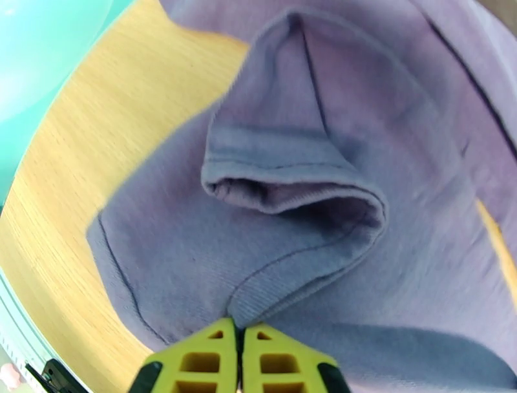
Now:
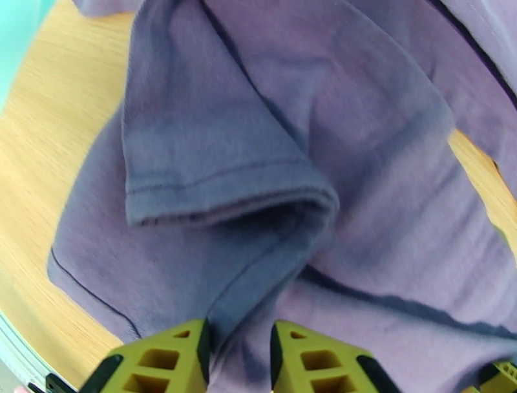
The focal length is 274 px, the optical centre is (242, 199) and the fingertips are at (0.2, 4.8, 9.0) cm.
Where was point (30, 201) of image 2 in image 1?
[82, 188]
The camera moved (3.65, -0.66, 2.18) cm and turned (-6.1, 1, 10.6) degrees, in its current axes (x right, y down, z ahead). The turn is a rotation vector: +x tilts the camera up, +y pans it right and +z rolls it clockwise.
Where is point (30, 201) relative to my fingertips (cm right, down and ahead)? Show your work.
Same point in image 1: (82, 188)
Lens distortion: too large to triangulate
Depth ≈ 16.2 cm
Right of the camera ≈ -16.7 cm
Down from the camera ≈ 0.2 cm
From the fingertips = (right, down, depth) − fingertips = (-16.7, 0.2, 16.2) − (0.2, 4.8, 9.0) = (-16.9, -4.6, 7.2) cm
Would closing now pinch that exact spot? no
